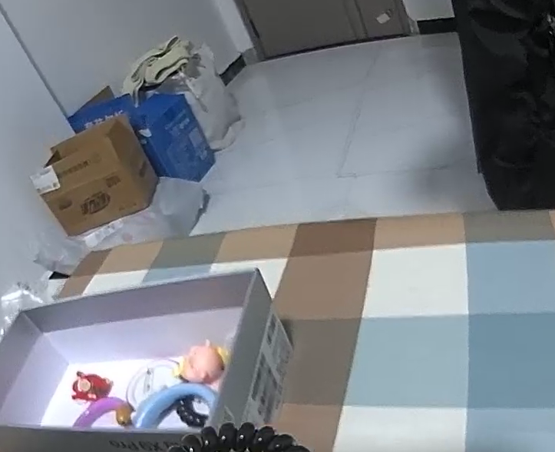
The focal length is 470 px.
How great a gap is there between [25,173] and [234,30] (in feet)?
5.459

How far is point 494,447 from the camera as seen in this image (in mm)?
179

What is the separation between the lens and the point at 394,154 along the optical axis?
1293 millimetres

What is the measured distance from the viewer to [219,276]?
0.243m

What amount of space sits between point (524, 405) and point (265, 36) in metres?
2.588

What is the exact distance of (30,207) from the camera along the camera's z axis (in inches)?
46.68

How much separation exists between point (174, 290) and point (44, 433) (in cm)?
10.4

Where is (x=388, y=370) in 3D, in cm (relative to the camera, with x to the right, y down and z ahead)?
(5.9, 7.3, 23.4)

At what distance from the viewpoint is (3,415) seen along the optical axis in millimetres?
251

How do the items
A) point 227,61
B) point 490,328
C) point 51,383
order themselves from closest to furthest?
point 490,328
point 51,383
point 227,61

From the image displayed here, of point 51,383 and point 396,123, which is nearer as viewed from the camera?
point 51,383

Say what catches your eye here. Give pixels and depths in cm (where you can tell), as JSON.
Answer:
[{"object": "grey box", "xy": [21, 433], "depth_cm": 20.0}, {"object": "blue ring", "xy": [169, 404]}, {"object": "purple ring", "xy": [97, 412]}, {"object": "checked cloth", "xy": [444, 357], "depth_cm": 23.0}]

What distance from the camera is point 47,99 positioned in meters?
1.285

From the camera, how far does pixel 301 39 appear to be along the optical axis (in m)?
2.471

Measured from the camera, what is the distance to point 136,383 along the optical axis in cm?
27.9

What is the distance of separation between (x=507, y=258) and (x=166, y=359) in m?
0.227

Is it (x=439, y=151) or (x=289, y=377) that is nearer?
(x=289, y=377)

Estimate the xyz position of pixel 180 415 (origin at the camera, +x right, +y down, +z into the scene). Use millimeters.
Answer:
(-53, 103, 241)
